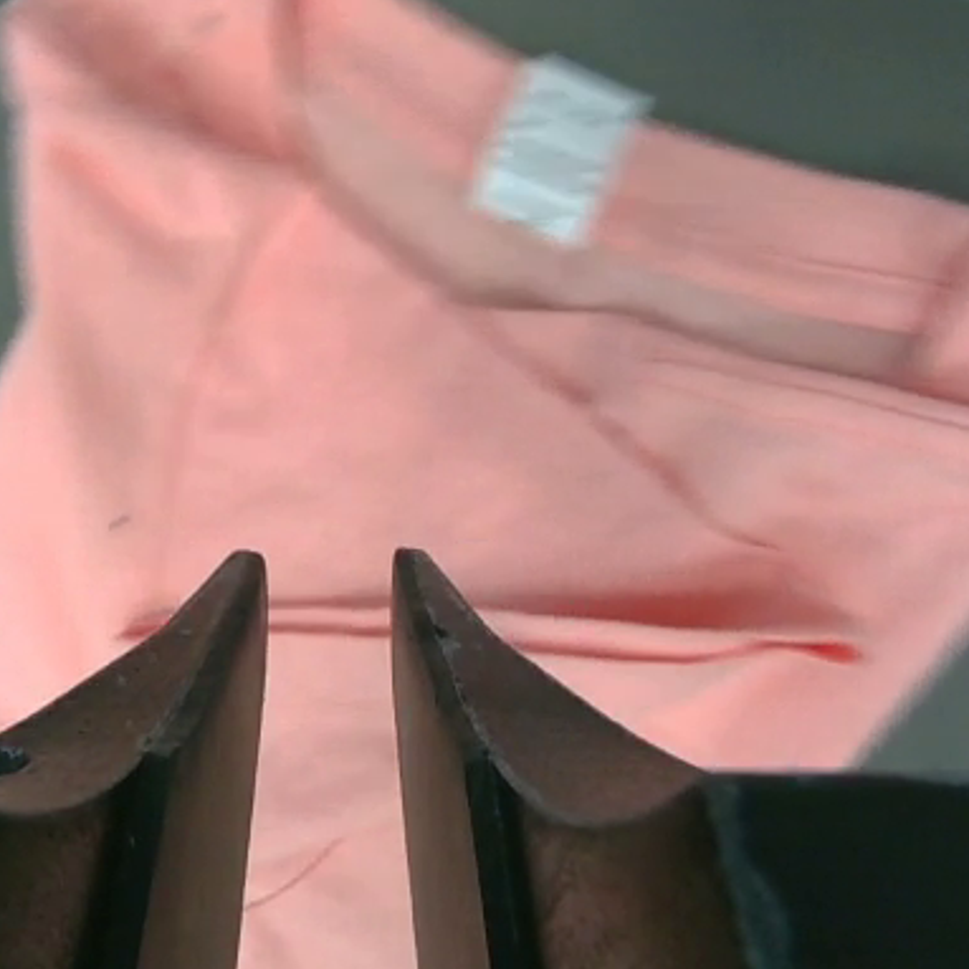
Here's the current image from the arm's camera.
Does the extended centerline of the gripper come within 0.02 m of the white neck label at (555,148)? no
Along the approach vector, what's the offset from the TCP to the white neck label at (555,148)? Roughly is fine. 0.10 m forward.
